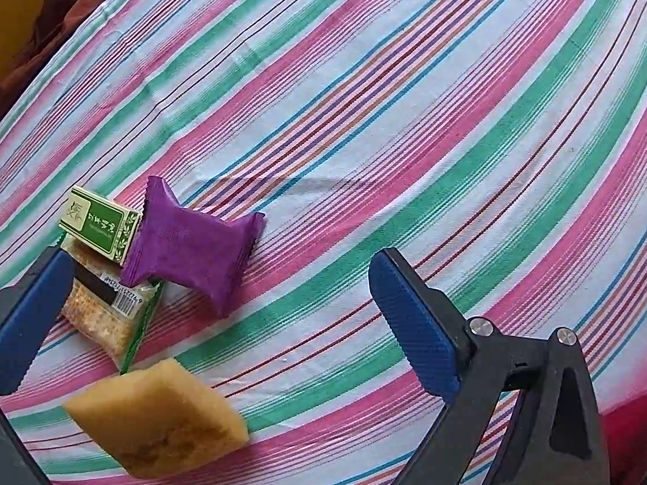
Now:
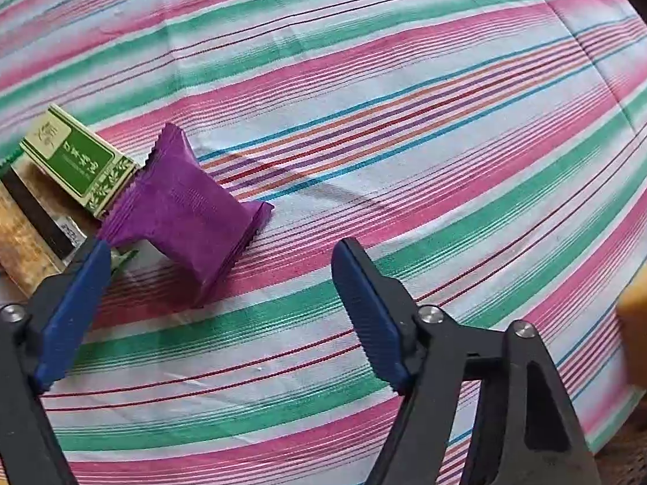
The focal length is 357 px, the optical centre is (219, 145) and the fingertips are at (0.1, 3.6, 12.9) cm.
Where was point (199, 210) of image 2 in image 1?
[186, 241]
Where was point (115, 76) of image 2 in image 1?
[120, 142]
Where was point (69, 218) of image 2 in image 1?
[109, 272]
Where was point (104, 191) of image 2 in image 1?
[123, 244]
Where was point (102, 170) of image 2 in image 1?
[118, 228]
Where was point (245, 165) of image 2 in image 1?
[234, 184]
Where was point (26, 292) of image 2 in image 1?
[94, 338]
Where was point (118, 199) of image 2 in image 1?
[130, 248]
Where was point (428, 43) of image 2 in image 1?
[377, 0]
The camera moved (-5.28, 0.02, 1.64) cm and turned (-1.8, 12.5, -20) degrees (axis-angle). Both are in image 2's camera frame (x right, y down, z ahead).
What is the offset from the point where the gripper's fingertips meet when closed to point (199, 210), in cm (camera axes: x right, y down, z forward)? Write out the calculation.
In image 1: (186, 241)
Lens distortion: small
Without the rotation = (186, 241) rotated by (1.8, -12.5, 20) degrees = (76, 202)
Parallax in x = 76 - 199 = -123 px
Pixels from centre = 76 - 219 = -143 px
Depth = (focal length * move right - pixels from centre * move ahead) / parallax = (357 * (-5.28) - (-143) * 1.64) / (-123) = (-1884.96 - (-234.52)) / (-123) = -1650.44 / (-123) = 13.4 cm
Right of the camera = (x - centre x) * depth / focal length = (199 - 219) * 13.4 / 357 = -0.8 cm
Down from the camera = (y - centre y) * depth / focal length = (210 - 145) * 13.4 / 357 = 2.4 cm
Offset = (right, down, depth) - fingertips = (-0.8, 2.4, 13.4) - (0.1, 3.6, 12.9) = (-0.9, -1.2, 0.5) cm
If I closed now, would that point be between the fingertips? maybe
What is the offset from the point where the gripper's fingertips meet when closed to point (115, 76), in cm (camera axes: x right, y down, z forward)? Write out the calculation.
In image 1: (120, 142)
Lens distortion: small
Without the rotation = (120, 142) rotated by (1.8, -12.5, 20) degrees = (41, 79)
Parallax in x = 41 - 115 = -74 px
Pixels from centre = 41 - 219 = -178 px
Depth = (focal length * move right - pixels from centre * move ahead) / parallax = (357 * (-5.28) - (-178) * 1.64) / (-74) = (-1884.96 - (-291.92)) / (-74) = -1593.04 / (-74) = 21.5 cm
Right of the camera ~ -6.6 cm
Down from the camera ~ -4.4 cm
Offset = (right, down, depth) - fingertips = (-6.6, -4.4, 21.5) - (0.1, 3.6, 12.9) = (-6.7, -8.0, 8.6) cm
If I closed now, would that point be between the fingertips? no
